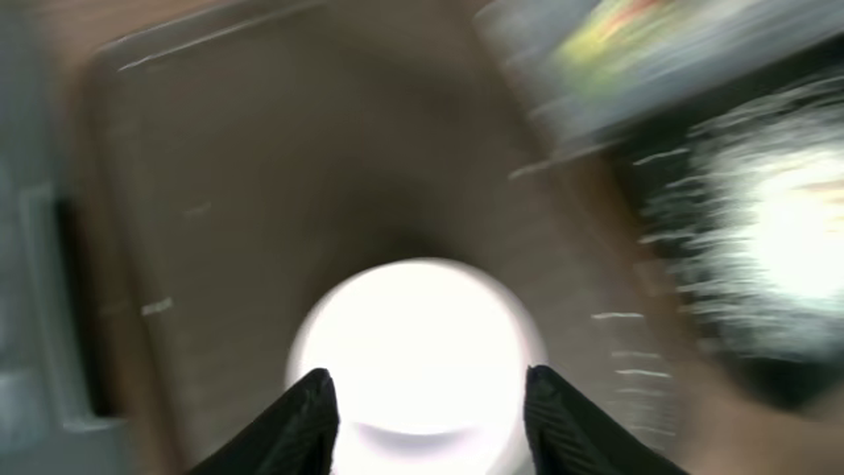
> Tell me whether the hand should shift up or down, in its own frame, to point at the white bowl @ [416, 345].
down
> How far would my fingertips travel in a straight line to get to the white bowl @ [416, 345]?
approx. 17 centimeters
